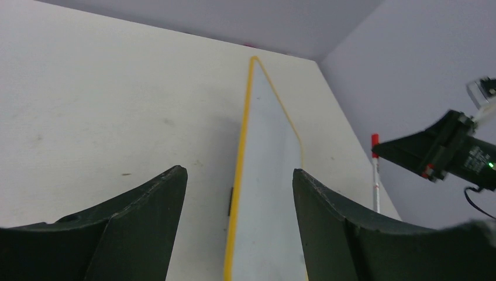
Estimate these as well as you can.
Would at least one of these be false in the camera view: 'the red cap at (374,134) is right of the gripper', 'the gripper is left of the red cap at (374,134)'?
Answer: no
Would the red cap at (374,134) be left of centre in a horizontally flipped copy of this image?
Answer: yes
